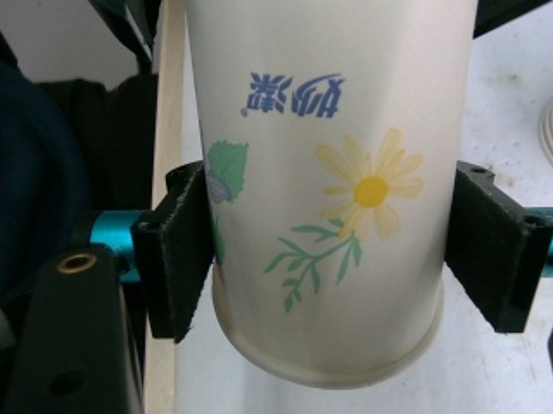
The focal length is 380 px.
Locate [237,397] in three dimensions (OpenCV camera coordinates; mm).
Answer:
(-17, 83, 164)

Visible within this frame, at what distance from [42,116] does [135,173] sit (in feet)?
0.264

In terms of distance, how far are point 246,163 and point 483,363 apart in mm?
163

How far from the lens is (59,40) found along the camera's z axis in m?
0.983

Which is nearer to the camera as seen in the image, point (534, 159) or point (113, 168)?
point (534, 159)

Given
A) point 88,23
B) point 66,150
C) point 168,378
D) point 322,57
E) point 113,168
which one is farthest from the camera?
point 88,23

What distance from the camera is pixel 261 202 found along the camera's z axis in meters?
0.077

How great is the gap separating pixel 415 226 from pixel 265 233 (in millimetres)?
32

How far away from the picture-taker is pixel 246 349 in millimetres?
96

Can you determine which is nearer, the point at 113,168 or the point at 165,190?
the point at 165,190

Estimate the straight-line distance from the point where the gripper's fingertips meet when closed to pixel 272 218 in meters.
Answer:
0.038

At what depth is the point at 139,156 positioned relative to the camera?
32.4 cm

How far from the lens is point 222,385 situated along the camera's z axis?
0.545ft

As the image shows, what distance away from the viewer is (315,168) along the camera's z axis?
70 mm

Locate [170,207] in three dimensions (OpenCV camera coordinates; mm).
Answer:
(-22, 0, 81)

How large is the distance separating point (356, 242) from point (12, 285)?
256 mm

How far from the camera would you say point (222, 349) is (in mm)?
172

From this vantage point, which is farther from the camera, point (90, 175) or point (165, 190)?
point (90, 175)

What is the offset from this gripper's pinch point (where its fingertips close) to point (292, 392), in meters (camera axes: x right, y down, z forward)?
(-0.007, 0.076, 0.054)

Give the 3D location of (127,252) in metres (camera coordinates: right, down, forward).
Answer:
(-0.030, 0.009, 0.078)

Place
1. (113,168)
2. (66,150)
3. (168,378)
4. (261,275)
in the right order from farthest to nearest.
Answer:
(113,168), (66,150), (168,378), (261,275)

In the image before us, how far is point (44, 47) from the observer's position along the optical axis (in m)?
0.974

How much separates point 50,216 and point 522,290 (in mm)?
296

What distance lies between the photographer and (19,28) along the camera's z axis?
39.04 inches

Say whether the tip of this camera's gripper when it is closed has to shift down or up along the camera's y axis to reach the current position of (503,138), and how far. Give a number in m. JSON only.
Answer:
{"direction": "up", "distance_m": 0.047}

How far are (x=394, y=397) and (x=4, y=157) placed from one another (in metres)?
0.286

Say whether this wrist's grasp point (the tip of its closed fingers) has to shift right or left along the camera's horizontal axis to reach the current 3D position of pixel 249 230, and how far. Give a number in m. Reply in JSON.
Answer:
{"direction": "left", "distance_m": 0.020}
